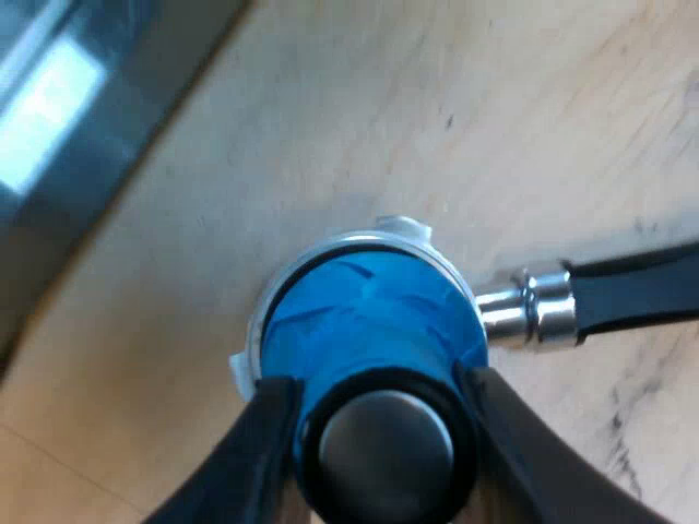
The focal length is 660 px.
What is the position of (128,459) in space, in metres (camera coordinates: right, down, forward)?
(-0.067, 0.052, 0.194)

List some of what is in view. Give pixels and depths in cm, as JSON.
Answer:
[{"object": "blue tamper", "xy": [371, 322], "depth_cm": 12.3}, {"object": "holder", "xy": [526, 310], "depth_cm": 19.1}]

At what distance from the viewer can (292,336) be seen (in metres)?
0.135

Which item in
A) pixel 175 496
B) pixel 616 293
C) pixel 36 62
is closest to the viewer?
pixel 175 496

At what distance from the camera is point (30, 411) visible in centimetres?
19.2

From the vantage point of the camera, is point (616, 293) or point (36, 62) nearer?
point (36, 62)

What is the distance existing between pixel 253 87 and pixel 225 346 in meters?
0.080

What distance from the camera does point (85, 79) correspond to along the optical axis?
149 mm

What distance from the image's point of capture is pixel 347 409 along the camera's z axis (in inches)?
3.46

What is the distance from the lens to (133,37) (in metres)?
0.152

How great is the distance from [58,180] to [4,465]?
9.0 centimetres

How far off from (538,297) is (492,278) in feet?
0.072

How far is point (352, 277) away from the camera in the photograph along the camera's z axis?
0.460 feet

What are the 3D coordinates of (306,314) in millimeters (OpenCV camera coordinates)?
(-11, 8, 137)

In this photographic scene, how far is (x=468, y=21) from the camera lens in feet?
0.699

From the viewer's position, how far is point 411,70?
210mm

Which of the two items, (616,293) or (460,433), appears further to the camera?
(616,293)

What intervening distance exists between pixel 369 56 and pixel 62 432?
0.146 meters
